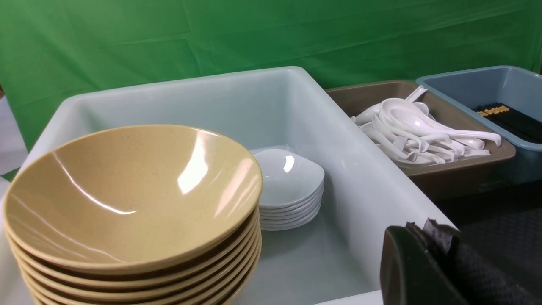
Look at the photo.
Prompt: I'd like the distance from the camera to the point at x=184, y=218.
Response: 0.417 meters from the camera.

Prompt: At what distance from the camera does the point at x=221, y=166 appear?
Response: Estimated at 0.427 meters.

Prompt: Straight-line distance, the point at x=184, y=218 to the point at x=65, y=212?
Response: That's roughly 0.115 meters.

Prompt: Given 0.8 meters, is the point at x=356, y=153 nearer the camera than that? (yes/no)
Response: yes

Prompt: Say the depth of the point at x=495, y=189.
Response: 0.583 meters.

